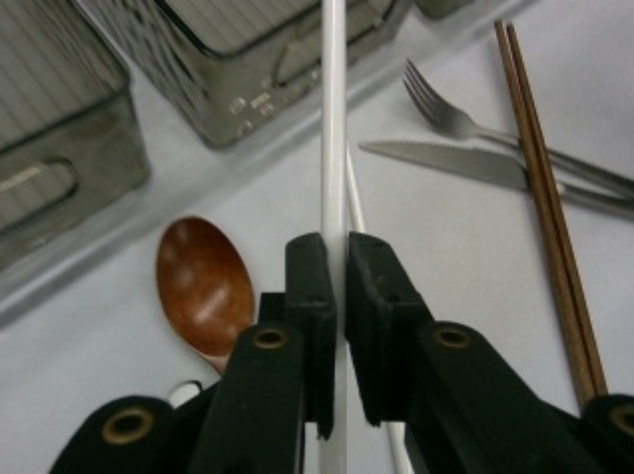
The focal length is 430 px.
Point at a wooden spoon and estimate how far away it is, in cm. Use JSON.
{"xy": [204, 281], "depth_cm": 19.8}
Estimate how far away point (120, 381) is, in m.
0.192
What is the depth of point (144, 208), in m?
0.217
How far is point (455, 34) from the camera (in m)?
0.290
